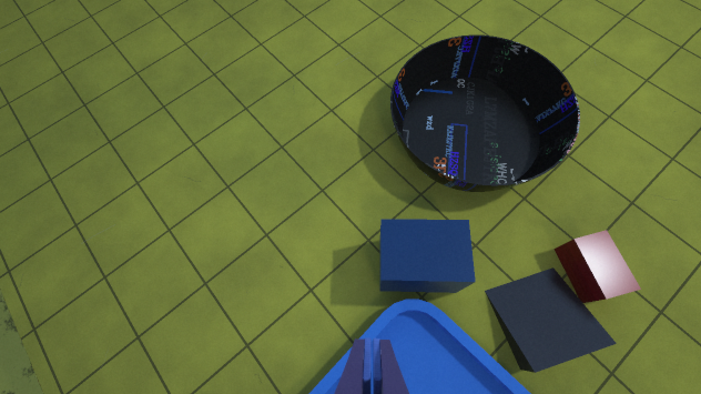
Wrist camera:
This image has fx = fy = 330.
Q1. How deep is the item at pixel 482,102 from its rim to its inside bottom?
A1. approx. 4 cm

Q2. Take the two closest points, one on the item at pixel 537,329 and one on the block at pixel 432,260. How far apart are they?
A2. approx. 2 cm

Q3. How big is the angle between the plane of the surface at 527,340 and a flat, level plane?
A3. approx. 22°

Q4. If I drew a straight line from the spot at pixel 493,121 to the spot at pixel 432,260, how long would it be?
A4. approx. 16 cm

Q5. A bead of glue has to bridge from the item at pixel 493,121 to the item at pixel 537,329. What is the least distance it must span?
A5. approx. 7 cm

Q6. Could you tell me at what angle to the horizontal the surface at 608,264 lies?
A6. approx. 0°

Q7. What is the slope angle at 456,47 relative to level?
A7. approx. 76°

